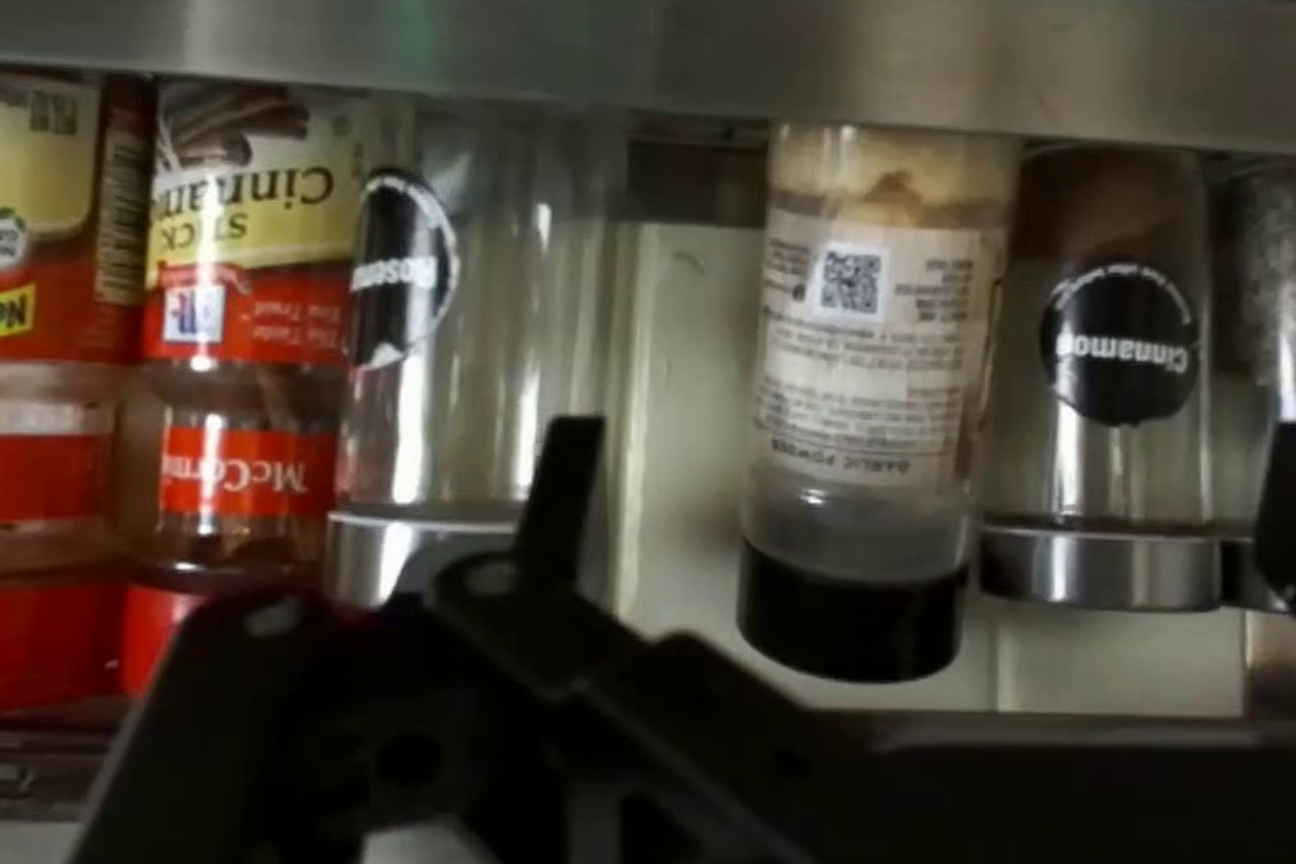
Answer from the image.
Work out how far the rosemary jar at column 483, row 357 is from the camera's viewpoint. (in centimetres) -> Approximately 18.6 centimetres.
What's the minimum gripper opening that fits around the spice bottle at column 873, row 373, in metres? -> Approximately 0.035 metres.
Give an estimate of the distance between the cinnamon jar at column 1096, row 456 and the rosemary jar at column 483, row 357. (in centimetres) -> Approximately 11.5 centimetres.
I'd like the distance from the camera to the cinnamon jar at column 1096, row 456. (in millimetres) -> Approximately 225 millimetres.
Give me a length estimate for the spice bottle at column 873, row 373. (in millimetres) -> Approximately 84 millimetres.
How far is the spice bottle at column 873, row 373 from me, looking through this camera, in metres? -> Approximately 0.183 metres.
